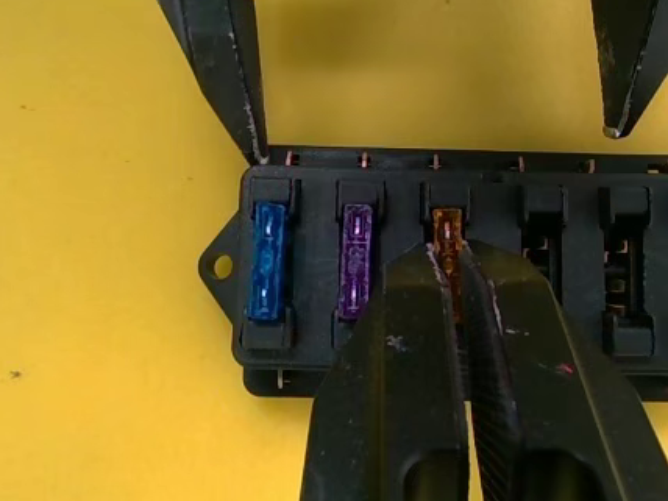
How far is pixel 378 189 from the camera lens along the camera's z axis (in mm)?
115

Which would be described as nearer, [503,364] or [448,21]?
[503,364]

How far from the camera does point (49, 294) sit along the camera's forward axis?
0.140 meters

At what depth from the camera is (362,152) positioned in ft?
0.423

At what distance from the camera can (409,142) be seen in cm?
13.7

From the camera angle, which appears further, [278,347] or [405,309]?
[278,347]

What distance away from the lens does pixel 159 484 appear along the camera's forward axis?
0.135m

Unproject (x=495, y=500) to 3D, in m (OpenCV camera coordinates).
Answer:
(0.017, 0.027, 0.066)

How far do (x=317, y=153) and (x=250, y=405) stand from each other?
55mm

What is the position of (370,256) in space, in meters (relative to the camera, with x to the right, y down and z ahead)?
(0.007, 0.001, 0.116)

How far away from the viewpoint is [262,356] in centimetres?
11.8

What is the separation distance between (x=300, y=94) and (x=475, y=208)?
0.050 meters

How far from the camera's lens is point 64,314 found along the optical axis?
0.139 m

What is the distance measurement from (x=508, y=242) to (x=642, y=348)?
1.20 inches

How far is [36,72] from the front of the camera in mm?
144

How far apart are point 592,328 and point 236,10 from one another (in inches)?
3.47

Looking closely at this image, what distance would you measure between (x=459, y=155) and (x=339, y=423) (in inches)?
3.04

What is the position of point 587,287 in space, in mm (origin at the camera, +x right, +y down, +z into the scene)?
(48, 7, 113)

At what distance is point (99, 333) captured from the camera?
0.453ft

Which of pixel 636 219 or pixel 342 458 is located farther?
pixel 636 219

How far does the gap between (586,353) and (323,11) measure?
0.105m
